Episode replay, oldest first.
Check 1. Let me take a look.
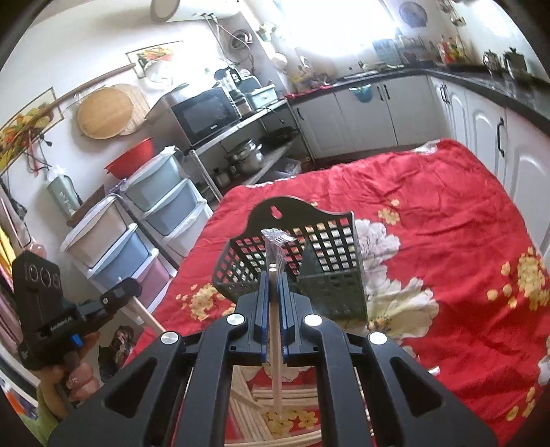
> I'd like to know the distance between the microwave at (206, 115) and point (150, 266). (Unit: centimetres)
84.7 cm
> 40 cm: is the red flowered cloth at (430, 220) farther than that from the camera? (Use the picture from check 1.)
no
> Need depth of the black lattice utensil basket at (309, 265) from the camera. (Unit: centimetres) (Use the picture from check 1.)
24.0 cm
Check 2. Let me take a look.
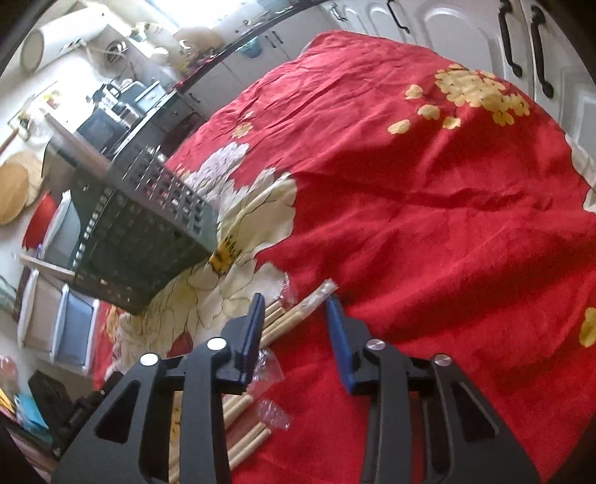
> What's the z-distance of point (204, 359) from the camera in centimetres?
6.7 cm
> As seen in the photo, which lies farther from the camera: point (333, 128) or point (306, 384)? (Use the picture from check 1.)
point (333, 128)
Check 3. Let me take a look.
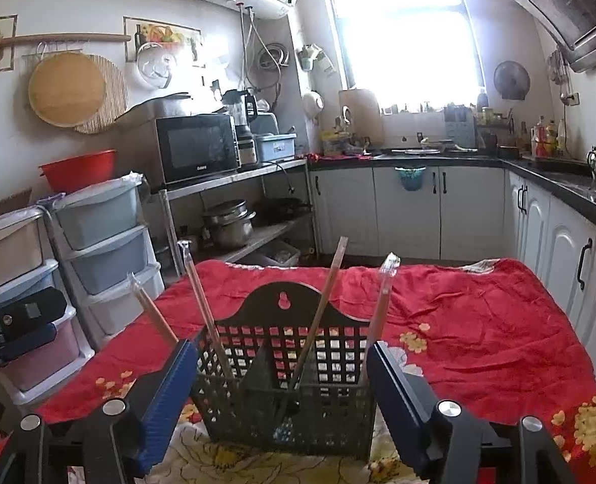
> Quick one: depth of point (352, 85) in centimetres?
231.0 cm
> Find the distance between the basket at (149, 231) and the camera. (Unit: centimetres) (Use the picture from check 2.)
15.6 cm
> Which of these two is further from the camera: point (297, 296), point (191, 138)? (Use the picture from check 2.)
point (191, 138)
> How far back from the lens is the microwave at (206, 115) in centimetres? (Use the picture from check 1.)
102.5 cm
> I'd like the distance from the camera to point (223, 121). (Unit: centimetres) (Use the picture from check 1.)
110.8 cm
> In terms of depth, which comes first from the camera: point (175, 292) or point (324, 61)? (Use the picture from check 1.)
point (175, 292)
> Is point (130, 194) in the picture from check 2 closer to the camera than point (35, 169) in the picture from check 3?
yes
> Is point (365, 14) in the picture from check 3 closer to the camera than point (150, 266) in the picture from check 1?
no
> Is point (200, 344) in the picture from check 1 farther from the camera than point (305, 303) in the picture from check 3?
no
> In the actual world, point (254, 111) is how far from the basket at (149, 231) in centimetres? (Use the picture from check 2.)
24.1 cm
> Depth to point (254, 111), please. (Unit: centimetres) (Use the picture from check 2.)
29.6 cm
